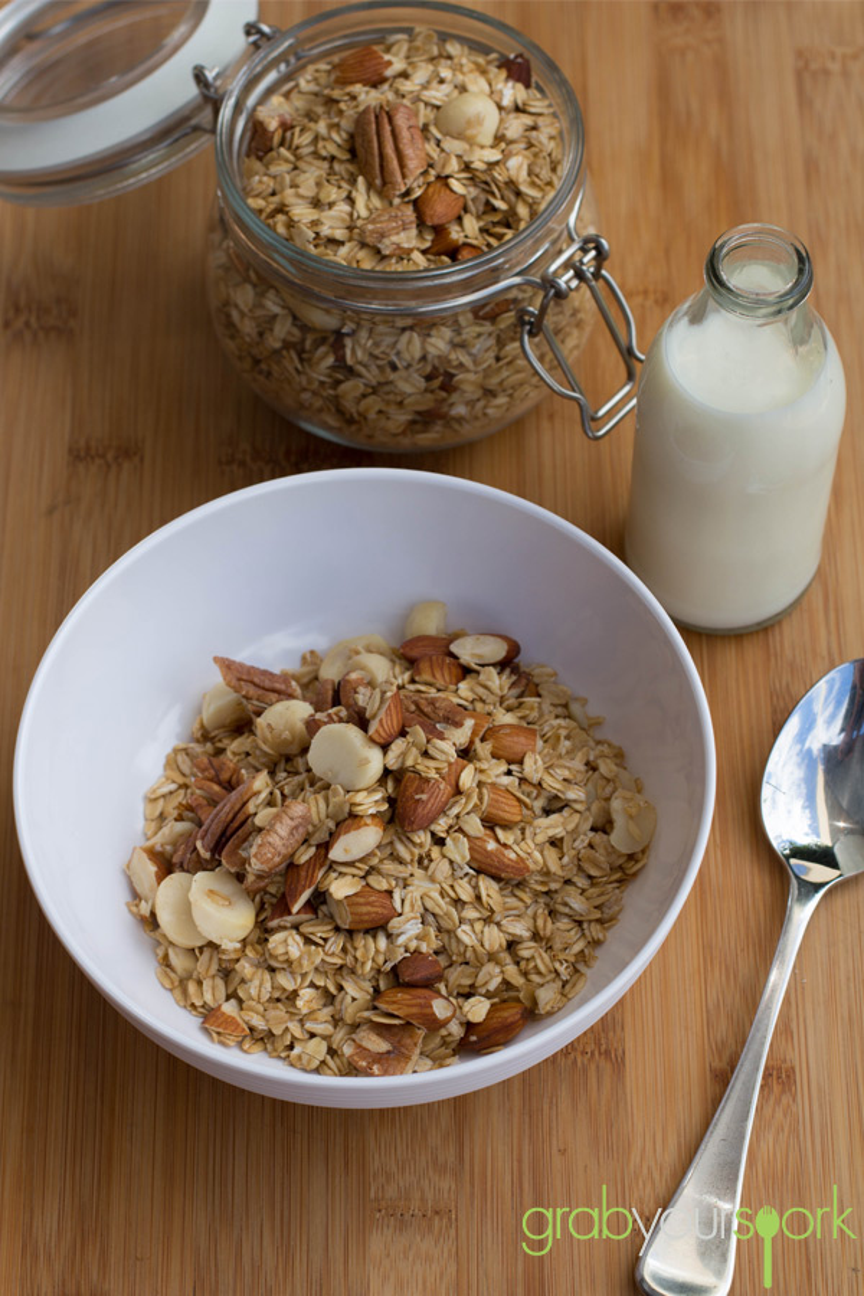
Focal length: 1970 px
Does the glass jar located at x=738, y=438 measure wider than 0.8 inches across? True or false?

True

Find the true width of the pecan half located at x=389, y=147. Answer in inches.

0.7

For my lab report, what is the width of the white ceramic bowl located at x=320, y=601 (inches)?

6.2

How far does the camera sit from the white ceramic bowl located at x=320, y=601 (inches)?

20.6

What's the camera's distance to the pecan half located at x=389, y=147 (inches)?

19.1

